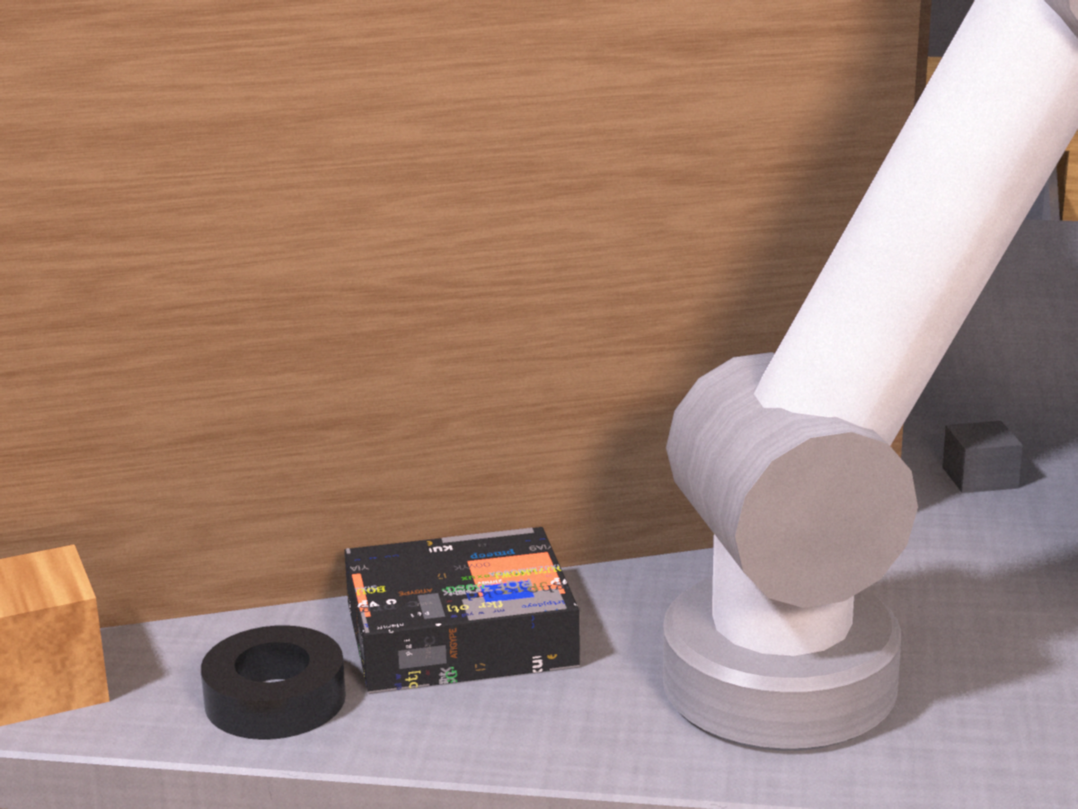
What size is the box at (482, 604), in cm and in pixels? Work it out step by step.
True span ≈ 9.7 cm
Edge pixels: (352, 621), (571, 594)
Span in the image = √((571 − 352)² + (621 − 594)²) = 221 px
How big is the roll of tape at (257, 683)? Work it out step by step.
True span ≈ 5.9 cm
Edge pixels: (202, 689), (343, 675)
Span in the image = √((343 − 202)² + (689 − 675)²) = 142 px
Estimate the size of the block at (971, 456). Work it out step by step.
True span ≈ 4.1 cm
Edge pixels: (943, 459), (1021, 453)
Span in the image = √((1021 − 943)² + (459 − 453)²) = 78 px
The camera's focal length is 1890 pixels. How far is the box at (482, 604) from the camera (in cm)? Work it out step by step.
Depth = focal length × true span ÷ span in the image = 1890 × 9.7 ÷ 221 = 83.0 cm
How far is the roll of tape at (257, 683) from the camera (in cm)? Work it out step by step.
Depth = focal length × true span ÷ span in the image = 1890 × 5.9 ÷ 142 = 78.5 cm
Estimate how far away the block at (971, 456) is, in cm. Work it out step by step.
Depth = focal length × true span ÷ span in the image = 1890 × 4.1 ÷ 78 = 99.3 cm
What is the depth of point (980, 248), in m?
0.72
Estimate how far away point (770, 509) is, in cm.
72.8
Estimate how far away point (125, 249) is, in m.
0.80
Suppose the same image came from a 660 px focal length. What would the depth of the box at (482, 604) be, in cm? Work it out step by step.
Depth = focal length × true span ÷ span in the image = 660 × 9.7 ÷ 221 = 29.0 cm
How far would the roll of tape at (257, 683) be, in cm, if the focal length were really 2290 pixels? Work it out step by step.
Depth = focal length × true span ÷ span in the image = 2290 × 5.9 ÷ 142 = 95.1 cm
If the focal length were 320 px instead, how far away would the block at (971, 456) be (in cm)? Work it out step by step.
Depth = focal length × true span ÷ span in the image = 320 × 4.1 ÷ 78 = 16.8 cm
